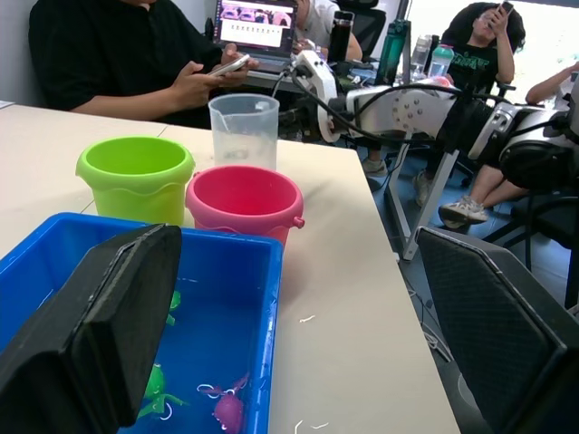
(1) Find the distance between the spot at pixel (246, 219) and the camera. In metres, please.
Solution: 0.310 metres
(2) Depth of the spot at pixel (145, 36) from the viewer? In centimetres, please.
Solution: 91.1 centimetres
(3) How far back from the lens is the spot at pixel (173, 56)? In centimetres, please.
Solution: 97.2 centimetres
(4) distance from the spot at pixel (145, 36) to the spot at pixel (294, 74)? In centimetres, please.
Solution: 63.9 centimetres
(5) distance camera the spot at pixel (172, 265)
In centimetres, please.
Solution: 9.3 centimetres
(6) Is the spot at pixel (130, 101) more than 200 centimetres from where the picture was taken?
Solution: No
